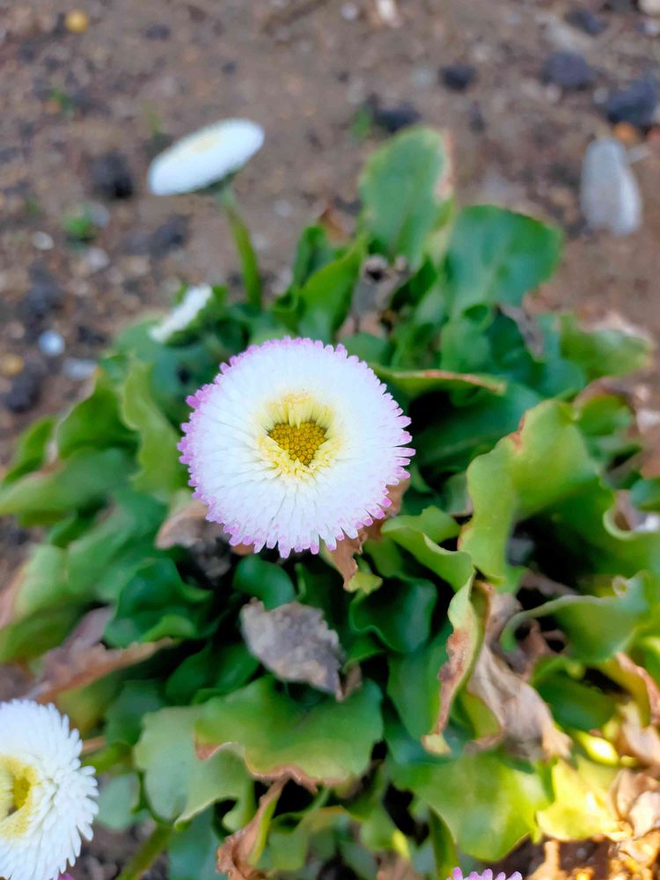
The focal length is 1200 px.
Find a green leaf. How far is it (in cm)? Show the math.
Location: (524, 483)
Edges: (473, 559), (571, 413)
Apparent span = sqrt((571 - 473)^2 + (559 - 413)^2) = 176 px
Real span: about 3.7 cm
Depth = focal length * real span / apparent span = 1200 * 3.7 / 176 = 25.2 cm
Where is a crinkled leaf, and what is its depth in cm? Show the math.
Location: (295, 732)
Edges: (198, 723), (379, 737)
Apparent span = sqrt((379 - 198)^2 + (737 - 723)^2) = 182 px
Real span: about 3.8 cm
Depth = focal length * real span / apparent span = 1200 * 3.8 / 182 = 25.1 cm
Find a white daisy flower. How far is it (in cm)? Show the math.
Location: (295, 445)
Edges: (182, 458), (409, 435)
Apparent span = sqrt((409 - 182)^2 + (458 - 435)^2) = 228 px
Real span: about 4.0 cm
Depth = focal length * real span / apparent span = 1200 * 4.0 / 228 = 21.1 cm
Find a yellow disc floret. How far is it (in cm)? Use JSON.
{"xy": [298, 439], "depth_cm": 21.3}
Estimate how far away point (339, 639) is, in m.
0.268
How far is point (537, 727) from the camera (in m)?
0.247
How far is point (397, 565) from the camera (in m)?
0.262
